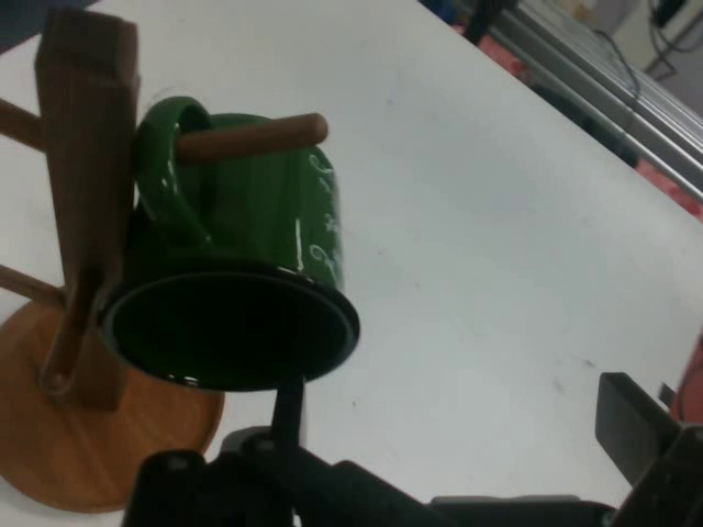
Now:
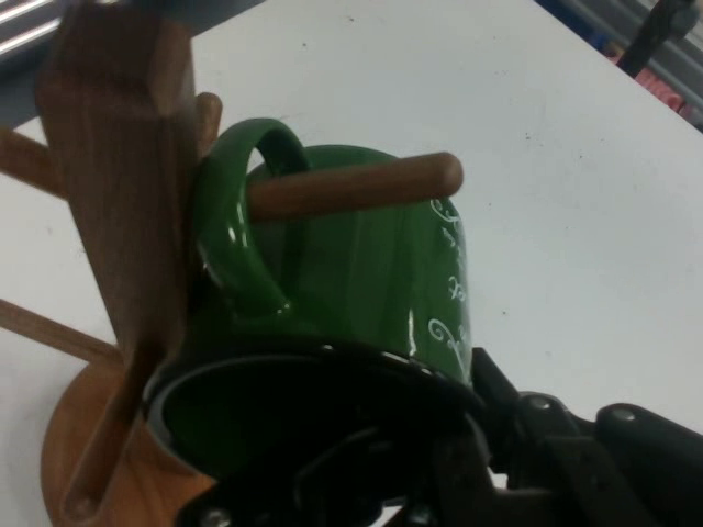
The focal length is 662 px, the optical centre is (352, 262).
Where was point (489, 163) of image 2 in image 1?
[357, 123]
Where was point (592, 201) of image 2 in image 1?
[445, 154]
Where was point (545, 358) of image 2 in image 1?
[413, 287]
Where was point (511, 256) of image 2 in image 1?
[381, 204]
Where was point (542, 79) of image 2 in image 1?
[398, 48]
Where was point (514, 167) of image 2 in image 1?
[379, 127]
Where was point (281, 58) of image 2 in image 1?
[159, 31]
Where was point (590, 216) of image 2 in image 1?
[444, 167]
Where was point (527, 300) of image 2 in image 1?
[396, 240]
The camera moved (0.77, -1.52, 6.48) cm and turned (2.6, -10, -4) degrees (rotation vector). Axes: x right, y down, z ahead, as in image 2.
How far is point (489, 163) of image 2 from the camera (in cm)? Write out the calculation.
Match in image 1: (357, 123)
Lens distortion: small
Without the rotation = (357, 123) rotated by (-2.6, 10, 4) degrees = (482, 157)
Parallax in x = 482 - 489 = -7 px, too small to triangulate
Depth by eye ≈ 53.4 cm
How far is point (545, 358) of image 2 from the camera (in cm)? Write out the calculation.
Match in image 1: (413, 287)
Lens distortion: small
Without the rotation = (413, 287) rotated by (-2.6, 10, 4) degrees = (530, 327)
Parallax in y = 327 - 358 = -31 px
Pixels from centre = 327 - 262 = 65 px
Depth = (focal length · move down - pixels from centre · move ahead) / parallax = (662 · (-1.52) - 65 · 6.48) / (-31) = (-1006.24 - 421.2) / (-31) = -1427.44 / (-31) = 46.0 cm
